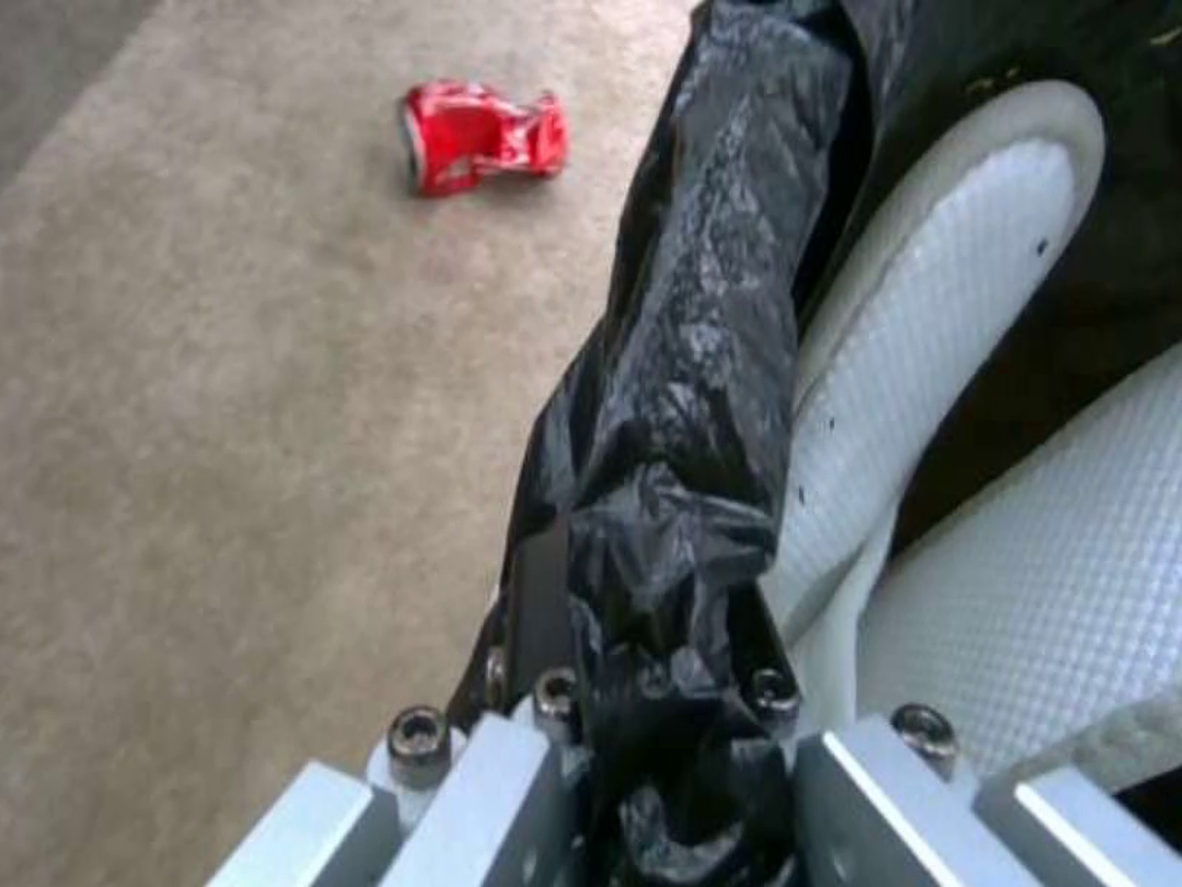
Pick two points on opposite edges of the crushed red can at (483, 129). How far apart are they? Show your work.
Real span ≈ 12.5 cm
Edges: (408, 143), (563, 116)
Apparent span = sqrt((563 - 408)^2 + (143 - 116)^2) = 157 px
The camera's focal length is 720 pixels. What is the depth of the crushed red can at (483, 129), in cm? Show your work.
Distance = focal length * real span / apparent span = 720 * 12.5 / 157 = 57.3 cm
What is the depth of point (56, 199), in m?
0.52
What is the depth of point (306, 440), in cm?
47.5
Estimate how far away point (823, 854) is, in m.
0.09
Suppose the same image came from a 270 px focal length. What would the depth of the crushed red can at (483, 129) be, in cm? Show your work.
Distance = focal length * real span / apparent span = 270 * 12.5 / 157 = 21.5 cm
